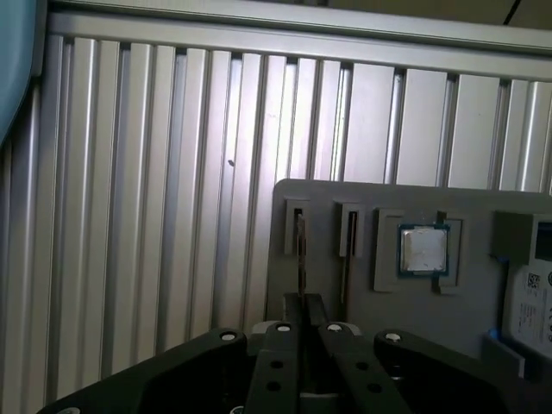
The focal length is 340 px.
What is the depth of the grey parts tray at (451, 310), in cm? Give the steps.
True size ≈ 17.3 cm
Edges: (269, 259), (505, 274)
Size in pixels = √((505 − 269)² + (274 − 259)²) = 236 px
Distance = focal length × true size ÷ size in pixels = 340 × 17.3 ÷ 236 = 24.9 cm
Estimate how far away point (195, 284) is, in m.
0.252
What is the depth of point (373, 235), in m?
0.239
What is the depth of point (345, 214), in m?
0.221
